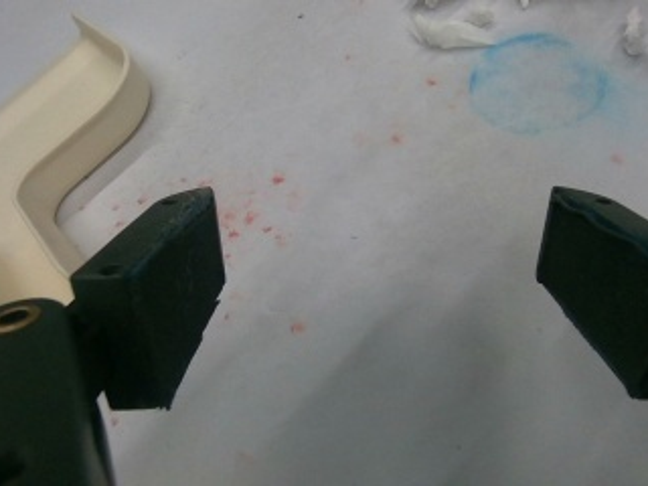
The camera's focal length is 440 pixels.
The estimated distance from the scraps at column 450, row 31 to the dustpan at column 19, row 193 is 17.9 centimetres.
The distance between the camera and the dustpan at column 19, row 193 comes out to 17.5 centimetres.
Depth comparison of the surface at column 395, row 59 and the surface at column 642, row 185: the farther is the surface at column 395, row 59.
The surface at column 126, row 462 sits 13.1 centimetres from the camera.
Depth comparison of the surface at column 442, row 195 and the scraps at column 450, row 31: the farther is the scraps at column 450, row 31.
